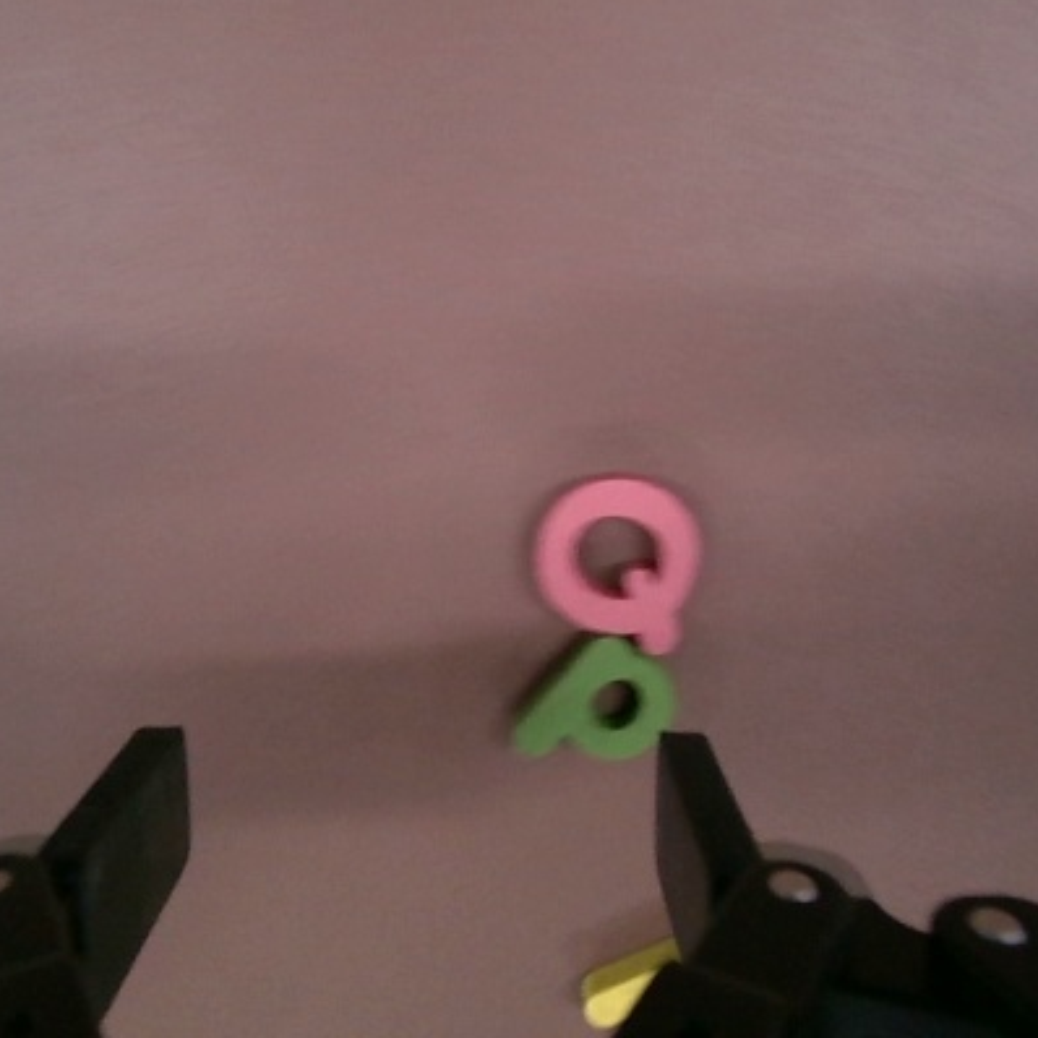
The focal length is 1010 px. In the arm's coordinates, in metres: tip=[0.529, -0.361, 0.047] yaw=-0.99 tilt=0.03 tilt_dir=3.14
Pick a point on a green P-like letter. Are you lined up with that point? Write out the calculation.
Green P-like letter: pixel (598, 697)
Spot straight below the gripper: (439, 685)
Gap right in the picture: about 0.035 m
Gap up in the picture: about -0.004 m
Picture right, in the arm's axes = (cos(yaw), sin(yaw)) = (cos(-0.99), sin(-0.99)) = (0.549, -0.836)
Picture up, in the arm's axes = (-sin(yaw), cos(yaw)) = (0.836, 0.549)
Move = gap right * picture right + gap up * picture up = 0.035 * (0.549, -0.836) + (-0.004) * (0.836, 0.549) = (0.016, -0.031) m
Goal = tip + move = (0.529, -0.361) + (0.016, -0.031) = (0.545, -0.392) m
Distance to move = sqrt(0.016^2 + (-0.031)^2) = 0.035 m
Lined up (within 0.02 m)? 0.035 >= 0.02, so no
